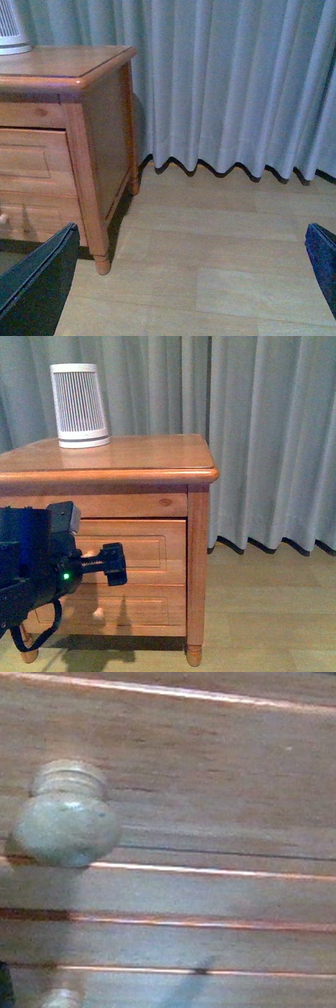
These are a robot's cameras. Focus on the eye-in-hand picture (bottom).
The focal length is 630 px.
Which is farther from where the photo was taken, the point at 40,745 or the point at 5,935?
the point at 5,935

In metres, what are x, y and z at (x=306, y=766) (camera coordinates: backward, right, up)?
(-0.144, 0.032, 0.017)

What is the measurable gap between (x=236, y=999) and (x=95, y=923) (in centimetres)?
9.4

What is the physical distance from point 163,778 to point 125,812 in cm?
1.5

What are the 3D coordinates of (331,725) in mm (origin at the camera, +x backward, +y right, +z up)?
(-134, 35, 24)

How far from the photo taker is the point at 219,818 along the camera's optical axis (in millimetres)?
159

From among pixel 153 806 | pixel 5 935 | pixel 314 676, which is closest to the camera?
pixel 314 676

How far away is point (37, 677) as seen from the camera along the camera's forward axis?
12.2cm

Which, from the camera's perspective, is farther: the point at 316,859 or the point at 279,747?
the point at 316,859

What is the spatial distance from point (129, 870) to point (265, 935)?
0.063 metres

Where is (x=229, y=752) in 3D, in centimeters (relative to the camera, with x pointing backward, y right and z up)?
(-14.0, 1.4, 1.9)

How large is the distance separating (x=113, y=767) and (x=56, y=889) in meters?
0.059

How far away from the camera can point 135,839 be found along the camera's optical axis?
167 mm

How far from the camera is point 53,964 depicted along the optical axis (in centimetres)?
23.6

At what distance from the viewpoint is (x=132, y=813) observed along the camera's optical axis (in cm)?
15.8

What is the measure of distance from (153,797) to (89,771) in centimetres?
1.8

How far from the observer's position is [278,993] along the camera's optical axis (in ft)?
0.881

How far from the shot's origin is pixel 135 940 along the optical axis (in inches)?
8.67

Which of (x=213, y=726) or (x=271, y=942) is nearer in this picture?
(x=213, y=726)

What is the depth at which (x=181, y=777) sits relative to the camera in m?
0.147

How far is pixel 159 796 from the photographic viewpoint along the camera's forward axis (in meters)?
0.152

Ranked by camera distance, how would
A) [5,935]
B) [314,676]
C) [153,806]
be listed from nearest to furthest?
[314,676]
[153,806]
[5,935]
